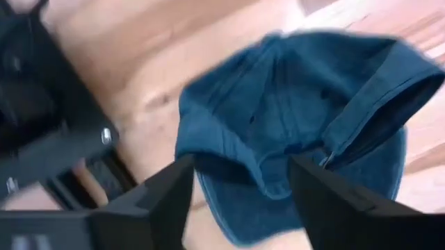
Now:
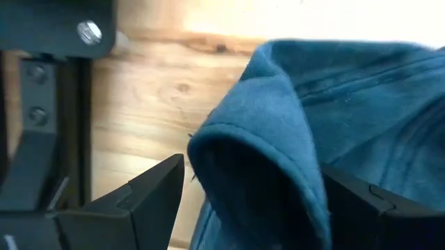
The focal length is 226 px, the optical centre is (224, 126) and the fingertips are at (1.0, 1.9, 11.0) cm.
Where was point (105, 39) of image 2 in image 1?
[114, 133]
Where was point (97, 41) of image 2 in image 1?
[110, 138]
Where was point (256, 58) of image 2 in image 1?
[181, 103]
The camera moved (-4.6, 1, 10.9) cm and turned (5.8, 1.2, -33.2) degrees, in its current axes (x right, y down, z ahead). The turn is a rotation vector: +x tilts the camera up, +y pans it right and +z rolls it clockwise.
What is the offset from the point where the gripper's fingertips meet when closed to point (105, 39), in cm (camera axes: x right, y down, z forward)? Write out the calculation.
Match in image 1: (114, 133)
Lens distortion: small
Corrected for the turn = (114, 133) rotated by (-5.8, -1.2, 33.2) degrees = (117, 92)
Shift in y = 92 - 39 = 53 px
Pixels from centre = 92 - 126 = -34 px
Depth = (focal length * move down - pixels from centre * move ahead) / shift = (226 * 1 - (-34) * 10.9) / 53 = (226 - (-370.6)) / 53 = 596.6 / 53 = 11.3 cm
Right of the camera = (x - centre x) * depth / focal length = (105 - 224) * 11.3 / 226 = -6.0 cm
Down from the camera = (y - centre y) * depth / focal length = (39 - 126) * 11.3 / 226 = -4.4 cm
From the fingertips = (right, down, depth) - fingertips = (-6.0, -4.4, 11.3) - (1.0, 1.9, 11.0) = (-7.0, -6.3, 0.3) cm
If I closed now, would that point be between the fingertips? no
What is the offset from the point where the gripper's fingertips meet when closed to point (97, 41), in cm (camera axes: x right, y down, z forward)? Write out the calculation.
Match in image 1: (110, 138)
Lens distortion: small
Corrected for the turn = (110, 138) rotated by (-5.8, -1.2, 33.2) degrees = (110, 94)
Shift in y = 94 - 41 = 53 px
Pixels from centre = 94 - 126 = -32 px
Depth = (focal length * move down - pixels from centre * move ahead) / shift = (226 * 1 - (-32) * 10.9) / 53 = (226 - (-348.8)) / 53 = 574.8 / 53 = 10.8 cm
Right of the camera = (x - centre x) * depth / focal length = (97 - 224) * 10.8 / 226 = -6.1 cm
Down from the camera = (y - centre y) * depth / focal length = (41 - 126) * 10.8 / 226 = -4.1 cm
From the fingertips = (right, down, depth) - fingertips = (-6.1, -4.1, 10.8) - (1.0, 1.9, 11.0) = (-7.1, -6.0, -0.2) cm
If I closed now, would that point be between the fingertips? no
